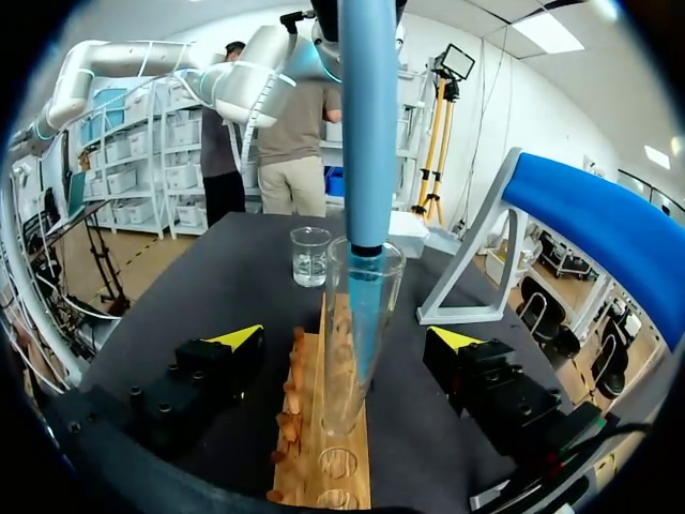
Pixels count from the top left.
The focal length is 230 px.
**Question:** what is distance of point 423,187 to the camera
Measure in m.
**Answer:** The camera is 1.592 m from point 423,187.

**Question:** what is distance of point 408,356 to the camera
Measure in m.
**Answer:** The camera is 0.260 m from point 408,356.

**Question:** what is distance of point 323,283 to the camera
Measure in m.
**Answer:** The camera is 0.380 m from point 323,283.

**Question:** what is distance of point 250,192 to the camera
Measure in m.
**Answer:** The camera is 1.722 m from point 250,192.

